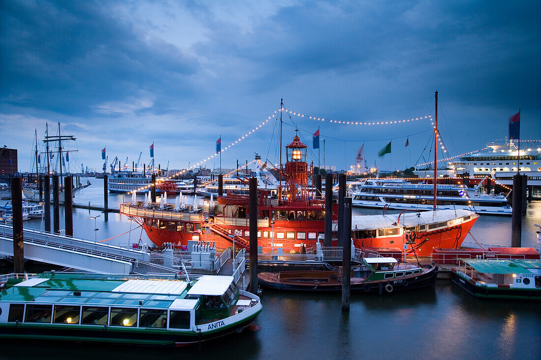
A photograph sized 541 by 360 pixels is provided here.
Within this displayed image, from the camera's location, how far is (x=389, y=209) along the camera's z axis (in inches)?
2813

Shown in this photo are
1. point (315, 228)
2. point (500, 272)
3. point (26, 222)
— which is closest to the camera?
point (500, 272)

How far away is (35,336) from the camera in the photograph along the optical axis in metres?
13.2

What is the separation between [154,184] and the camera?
181 ft

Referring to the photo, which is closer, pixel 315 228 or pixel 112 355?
pixel 112 355

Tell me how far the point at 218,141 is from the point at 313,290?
3817 centimetres

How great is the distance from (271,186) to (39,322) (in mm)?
62589

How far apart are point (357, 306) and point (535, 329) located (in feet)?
29.9

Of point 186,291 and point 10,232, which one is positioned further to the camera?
point 10,232

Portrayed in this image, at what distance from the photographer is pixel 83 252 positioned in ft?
63.6

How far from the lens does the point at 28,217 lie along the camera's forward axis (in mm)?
51312

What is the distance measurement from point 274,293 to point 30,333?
12789 mm

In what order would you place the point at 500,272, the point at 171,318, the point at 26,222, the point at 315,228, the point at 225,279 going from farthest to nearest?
1. the point at 26,222
2. the point at 315,228
3. the point at 500,272
4. the point at 225,279
5. the point at 171,318

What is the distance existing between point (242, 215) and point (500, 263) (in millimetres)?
19700

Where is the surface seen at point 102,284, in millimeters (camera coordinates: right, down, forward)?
(-8361, 5190, 14945)

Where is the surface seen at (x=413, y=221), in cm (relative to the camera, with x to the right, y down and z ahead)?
(1344, 392, 2816)

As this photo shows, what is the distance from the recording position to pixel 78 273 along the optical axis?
56.1 ft

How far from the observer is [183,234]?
27.8 metres

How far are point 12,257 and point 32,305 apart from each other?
15.9 m

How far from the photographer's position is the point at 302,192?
30.6 metres

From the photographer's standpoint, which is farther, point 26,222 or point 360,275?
point 26,222

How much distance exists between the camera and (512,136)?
29438 millimetres

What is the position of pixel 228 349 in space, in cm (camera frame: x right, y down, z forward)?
(-192, 787, 1388)
